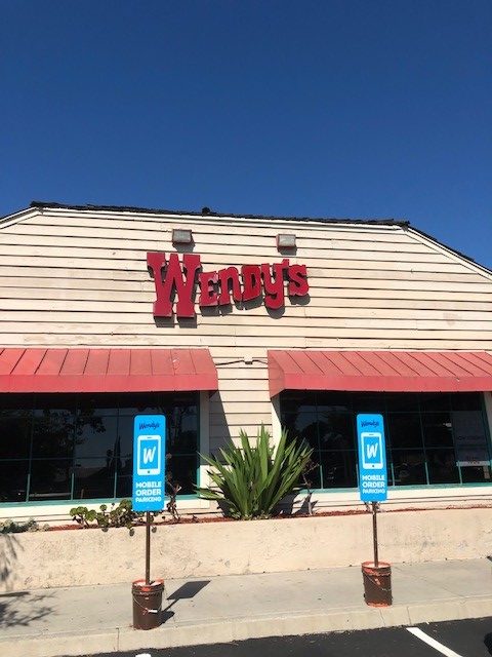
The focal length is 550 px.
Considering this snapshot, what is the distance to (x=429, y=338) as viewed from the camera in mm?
11305

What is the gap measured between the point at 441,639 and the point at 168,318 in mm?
6793

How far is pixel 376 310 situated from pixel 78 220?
6.23 meters

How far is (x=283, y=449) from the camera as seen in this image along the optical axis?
29.5 ft

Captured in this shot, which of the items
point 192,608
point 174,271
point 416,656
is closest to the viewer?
point 416,656

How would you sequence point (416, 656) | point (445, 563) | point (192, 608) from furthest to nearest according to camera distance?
point (445, 563), point (192, 608), point (416, 656)

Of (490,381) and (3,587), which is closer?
(3,587)

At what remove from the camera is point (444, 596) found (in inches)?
259

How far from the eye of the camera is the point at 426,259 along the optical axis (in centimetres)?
1190

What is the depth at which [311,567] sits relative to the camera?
8258 mm

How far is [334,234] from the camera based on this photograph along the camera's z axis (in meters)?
11.7

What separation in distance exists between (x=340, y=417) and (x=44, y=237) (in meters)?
6.65

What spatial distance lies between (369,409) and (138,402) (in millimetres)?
4511

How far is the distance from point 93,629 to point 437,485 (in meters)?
7.28

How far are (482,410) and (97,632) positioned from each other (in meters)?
8.61

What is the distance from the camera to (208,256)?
1084 centimetres

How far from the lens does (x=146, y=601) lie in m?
5.71

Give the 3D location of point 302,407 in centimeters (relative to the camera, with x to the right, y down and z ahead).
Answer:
(110, 152, 1057)

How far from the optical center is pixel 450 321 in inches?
453

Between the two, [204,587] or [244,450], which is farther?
[244,450]

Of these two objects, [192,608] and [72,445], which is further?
[72,445]

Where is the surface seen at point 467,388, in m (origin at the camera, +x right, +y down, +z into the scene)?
(3.95, 1.07, 9.72)

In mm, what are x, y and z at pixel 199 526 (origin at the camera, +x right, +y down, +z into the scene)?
(-686, 2900, 8031)
